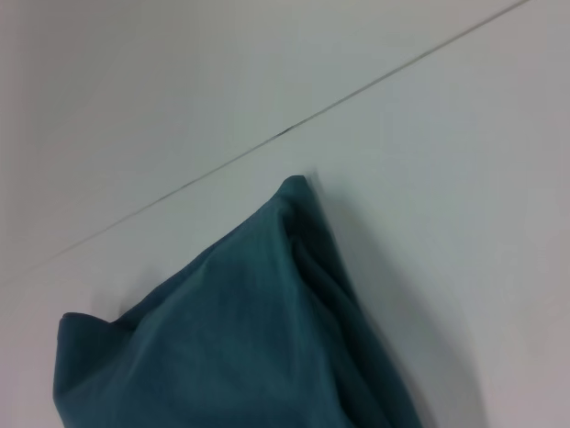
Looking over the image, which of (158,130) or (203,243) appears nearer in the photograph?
(203,243)

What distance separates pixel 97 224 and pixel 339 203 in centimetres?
28.7

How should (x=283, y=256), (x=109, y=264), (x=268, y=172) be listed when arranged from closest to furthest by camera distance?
(x=283, y=256) → (x=268, y=172) → (x=109, y=264)

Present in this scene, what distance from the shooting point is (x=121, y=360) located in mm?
358

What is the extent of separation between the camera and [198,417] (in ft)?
1.012

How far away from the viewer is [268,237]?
331 millimetres

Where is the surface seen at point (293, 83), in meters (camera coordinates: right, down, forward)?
(0.006, -0.098, 0.419)

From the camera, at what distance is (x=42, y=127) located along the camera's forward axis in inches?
27.30

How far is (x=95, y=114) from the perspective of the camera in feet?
2.012

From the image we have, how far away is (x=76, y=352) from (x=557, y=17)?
0.364 meters

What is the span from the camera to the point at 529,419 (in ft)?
0.824

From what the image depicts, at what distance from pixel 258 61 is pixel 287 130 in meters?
0.081

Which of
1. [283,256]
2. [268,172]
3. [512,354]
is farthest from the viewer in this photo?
[268,172]

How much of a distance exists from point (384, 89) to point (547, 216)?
5.35 inches

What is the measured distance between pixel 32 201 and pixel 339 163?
0.437 meters

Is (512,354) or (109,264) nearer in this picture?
(512,354)

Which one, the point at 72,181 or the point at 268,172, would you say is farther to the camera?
the point at 72,181

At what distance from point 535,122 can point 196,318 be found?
8.51 inches

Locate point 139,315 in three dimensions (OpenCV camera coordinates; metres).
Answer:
(-0.110, 0.077, 0.422)

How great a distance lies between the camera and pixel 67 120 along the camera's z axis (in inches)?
25.72

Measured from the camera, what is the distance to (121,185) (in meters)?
0.535

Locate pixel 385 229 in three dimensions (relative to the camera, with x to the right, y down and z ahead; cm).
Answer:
(6.0, 0.9, 32.7)

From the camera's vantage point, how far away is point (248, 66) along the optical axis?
0.461 m
